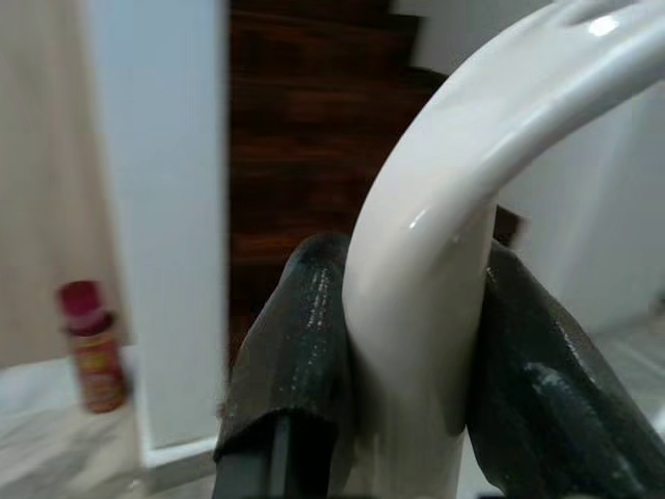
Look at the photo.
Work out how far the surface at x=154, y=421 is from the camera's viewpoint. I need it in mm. 779 mm
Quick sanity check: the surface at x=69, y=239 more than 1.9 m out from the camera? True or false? false
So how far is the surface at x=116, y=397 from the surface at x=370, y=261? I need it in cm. 107.3 cm
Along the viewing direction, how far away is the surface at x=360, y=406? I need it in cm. 6.4 cm
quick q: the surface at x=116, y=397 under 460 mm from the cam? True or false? false
